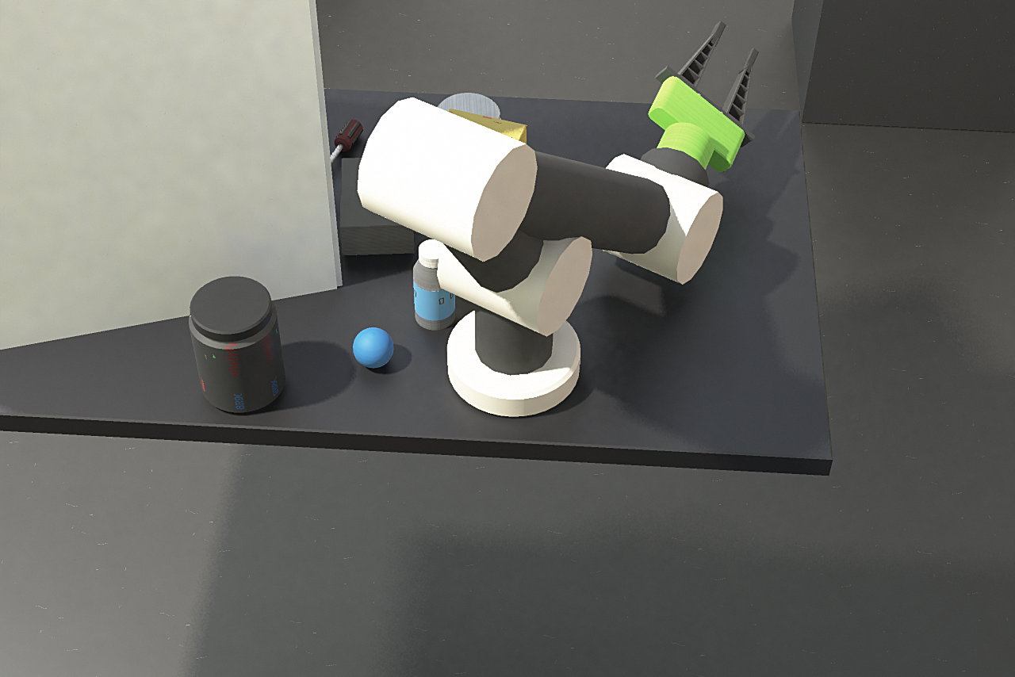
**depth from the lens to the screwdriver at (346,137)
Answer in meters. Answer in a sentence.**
In this image, the depth of the screwdriver at (346,137) is roughly 1.94 meters.

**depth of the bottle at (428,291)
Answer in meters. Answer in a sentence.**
In this image, the depth of the bottle at (428,291) is roughly 1.71 meters.

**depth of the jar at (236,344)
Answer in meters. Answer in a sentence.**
In this image, the depth of the jar at (236,344) is roughly 1.59 meters.

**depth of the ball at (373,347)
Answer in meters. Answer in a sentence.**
In this image, the depth of the ball at (373,347) is roughly 1.68 meters.

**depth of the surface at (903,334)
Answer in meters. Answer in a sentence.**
In this image, the depth of the surface at (903,334) is roughly 2.93 meters.

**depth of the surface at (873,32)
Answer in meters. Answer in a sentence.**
In this image, the depth of the surface at (873,32) is roughly 3.16 meters.

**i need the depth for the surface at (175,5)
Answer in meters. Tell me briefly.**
The surface at (175,5) is at a depth of 1.48 meters.

